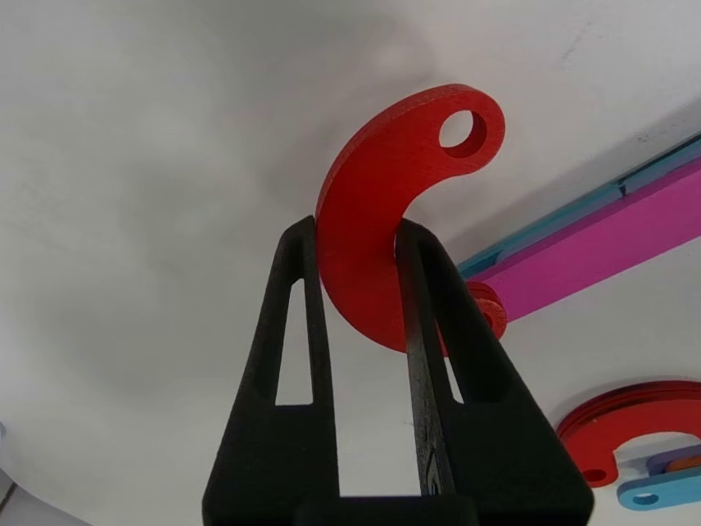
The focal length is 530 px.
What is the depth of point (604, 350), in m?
0.183
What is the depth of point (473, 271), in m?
0.158
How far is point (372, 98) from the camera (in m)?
0.135
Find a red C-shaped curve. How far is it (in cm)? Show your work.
Pixel: (393, 162)
Edge pixels: (342, 314), (448, 85)
Size in the image = √((448 - 342)² + (314 - 85)²) = 252 px
True size ≈ 6.1 cm
Depth = focal length · true size / size in the image = 530 · 6.1 / 252 = 12.8 cm
